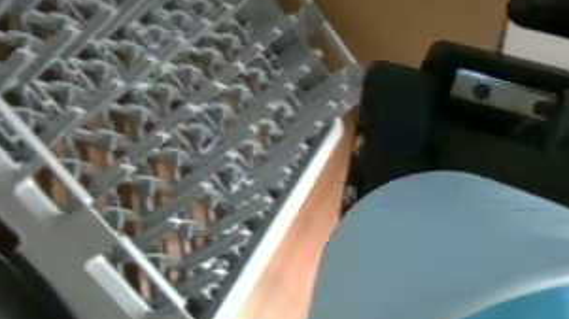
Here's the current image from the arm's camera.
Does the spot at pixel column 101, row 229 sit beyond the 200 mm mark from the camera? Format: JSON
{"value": true}
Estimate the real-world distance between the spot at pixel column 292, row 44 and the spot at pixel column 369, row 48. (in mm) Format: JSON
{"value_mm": 107}
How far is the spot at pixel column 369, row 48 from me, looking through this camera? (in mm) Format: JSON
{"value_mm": 815}
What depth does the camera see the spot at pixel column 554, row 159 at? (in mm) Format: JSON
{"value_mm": 189}
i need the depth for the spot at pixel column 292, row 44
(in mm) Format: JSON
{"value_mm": 786}
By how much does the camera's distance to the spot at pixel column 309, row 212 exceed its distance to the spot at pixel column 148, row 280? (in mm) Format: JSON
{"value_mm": 330}
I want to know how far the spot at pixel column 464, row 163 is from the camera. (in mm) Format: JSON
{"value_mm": 199}
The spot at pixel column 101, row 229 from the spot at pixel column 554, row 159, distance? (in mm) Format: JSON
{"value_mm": 305}
